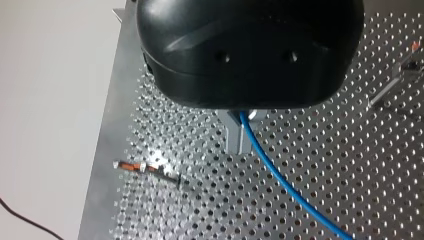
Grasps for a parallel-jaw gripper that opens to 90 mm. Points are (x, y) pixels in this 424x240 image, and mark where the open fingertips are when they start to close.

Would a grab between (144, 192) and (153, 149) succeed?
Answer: Yes

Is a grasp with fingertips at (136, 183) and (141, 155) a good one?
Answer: Yes

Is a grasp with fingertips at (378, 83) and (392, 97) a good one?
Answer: Yes

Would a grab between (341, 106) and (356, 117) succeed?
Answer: No

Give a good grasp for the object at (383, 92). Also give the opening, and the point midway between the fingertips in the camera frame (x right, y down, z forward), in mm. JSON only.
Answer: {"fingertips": [[374, 84], [394, 97]], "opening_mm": 30, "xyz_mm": [225, -51, 406]}

